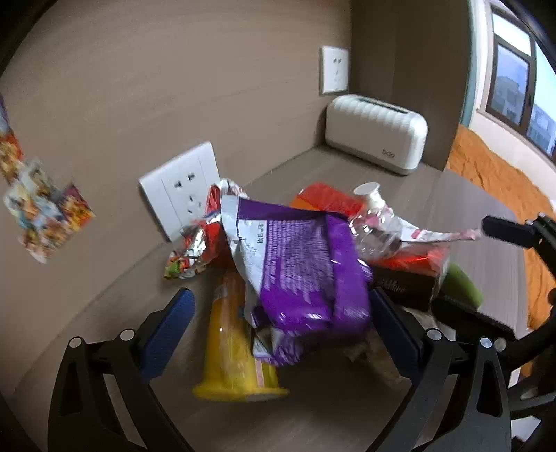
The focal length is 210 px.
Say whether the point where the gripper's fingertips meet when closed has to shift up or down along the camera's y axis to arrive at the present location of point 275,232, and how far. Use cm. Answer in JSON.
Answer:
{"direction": "up", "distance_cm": 3.5}

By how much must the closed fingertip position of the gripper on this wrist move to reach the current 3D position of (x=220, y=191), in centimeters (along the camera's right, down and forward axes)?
(-4.5, -6.8, 3.3)

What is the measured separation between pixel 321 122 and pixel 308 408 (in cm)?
39.7

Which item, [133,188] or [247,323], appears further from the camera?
[133,188]

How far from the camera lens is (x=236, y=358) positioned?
0.099 meters

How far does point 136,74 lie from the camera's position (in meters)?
0.111

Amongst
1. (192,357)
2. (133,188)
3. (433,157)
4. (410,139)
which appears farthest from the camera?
(433,157)

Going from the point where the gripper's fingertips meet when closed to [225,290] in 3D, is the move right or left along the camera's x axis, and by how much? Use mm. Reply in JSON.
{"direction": "left", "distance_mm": 36}

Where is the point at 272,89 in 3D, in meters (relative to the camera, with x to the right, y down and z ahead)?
(-0.006, -0.182, 0.228)

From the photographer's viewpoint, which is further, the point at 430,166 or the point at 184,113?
the point at 430,166

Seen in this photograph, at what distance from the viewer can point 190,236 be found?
0.475ft

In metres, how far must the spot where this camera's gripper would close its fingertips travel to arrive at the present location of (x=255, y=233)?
0.037

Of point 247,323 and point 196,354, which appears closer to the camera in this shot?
point 247,323

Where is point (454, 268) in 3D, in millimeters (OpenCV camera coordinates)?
(169, 34, 150)

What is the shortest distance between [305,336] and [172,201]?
0.596 feet

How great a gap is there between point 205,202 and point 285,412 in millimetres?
222

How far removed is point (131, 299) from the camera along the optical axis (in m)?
0.177

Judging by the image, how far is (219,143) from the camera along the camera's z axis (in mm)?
220

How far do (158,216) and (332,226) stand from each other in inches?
6.73

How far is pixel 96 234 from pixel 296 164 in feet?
0.947

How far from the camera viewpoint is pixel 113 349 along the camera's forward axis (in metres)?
0.051

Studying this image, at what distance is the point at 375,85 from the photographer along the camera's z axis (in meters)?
0.305

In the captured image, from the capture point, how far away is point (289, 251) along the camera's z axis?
0.400 feet

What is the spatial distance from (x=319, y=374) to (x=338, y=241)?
100mm

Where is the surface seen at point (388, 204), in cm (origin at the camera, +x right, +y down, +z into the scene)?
(14.5, -3.7, 25.2)

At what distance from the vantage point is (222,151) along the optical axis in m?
0.229

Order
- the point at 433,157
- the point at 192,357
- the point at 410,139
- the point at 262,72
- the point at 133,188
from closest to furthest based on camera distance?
the point at 192,357 → the point at 133,188 → the point at 262,72 → the point at 410,139 → the point at 433,157
